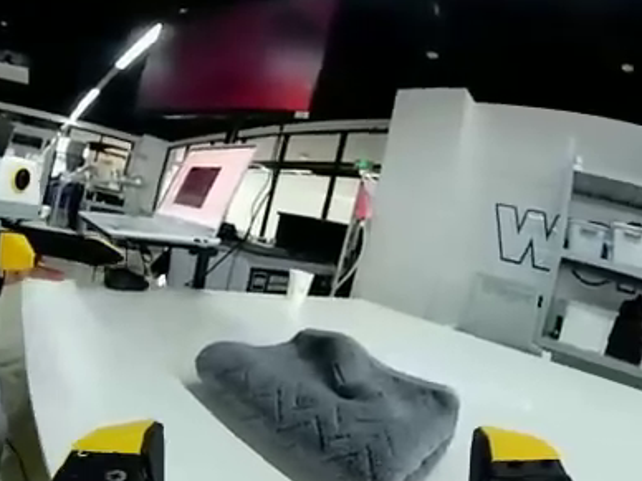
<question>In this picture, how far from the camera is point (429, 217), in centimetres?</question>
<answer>Roughly 271.9cm from the viewpoint.</answer>
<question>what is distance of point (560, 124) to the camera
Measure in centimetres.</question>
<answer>It's 239.6cm away.</answer>
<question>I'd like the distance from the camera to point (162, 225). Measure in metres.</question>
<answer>The depth is 0.755m.</answer>
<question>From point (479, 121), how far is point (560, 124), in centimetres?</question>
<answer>It comes to 77.0cm.</answer>
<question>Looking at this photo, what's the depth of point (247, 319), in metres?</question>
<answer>Estimated at 0.638m.</answer>
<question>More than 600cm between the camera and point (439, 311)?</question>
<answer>no</answer>
